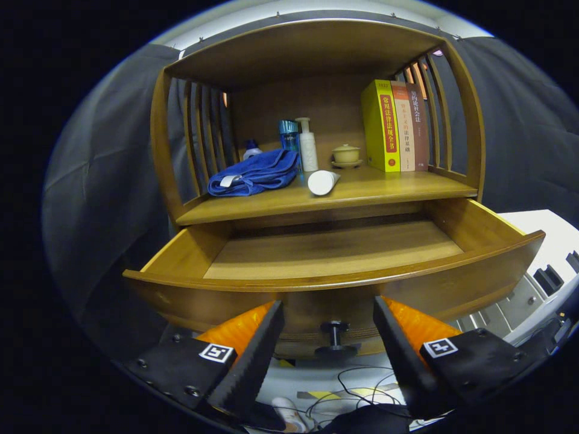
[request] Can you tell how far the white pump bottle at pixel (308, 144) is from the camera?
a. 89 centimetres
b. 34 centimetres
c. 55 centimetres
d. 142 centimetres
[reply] c
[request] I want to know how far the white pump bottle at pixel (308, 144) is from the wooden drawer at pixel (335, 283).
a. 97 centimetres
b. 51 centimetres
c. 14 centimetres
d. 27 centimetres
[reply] b
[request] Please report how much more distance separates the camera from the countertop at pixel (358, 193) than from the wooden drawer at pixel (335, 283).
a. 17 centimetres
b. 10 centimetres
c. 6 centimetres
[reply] a
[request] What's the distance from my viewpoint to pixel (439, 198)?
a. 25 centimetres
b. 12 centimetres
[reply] a
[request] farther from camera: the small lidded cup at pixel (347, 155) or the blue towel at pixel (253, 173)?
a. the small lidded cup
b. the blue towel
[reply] a
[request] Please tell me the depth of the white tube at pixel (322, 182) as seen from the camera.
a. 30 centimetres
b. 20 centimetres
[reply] a
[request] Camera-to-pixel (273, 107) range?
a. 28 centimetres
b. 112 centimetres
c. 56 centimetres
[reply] c
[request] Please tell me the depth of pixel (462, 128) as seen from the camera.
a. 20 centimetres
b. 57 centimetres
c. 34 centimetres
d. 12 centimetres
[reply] b
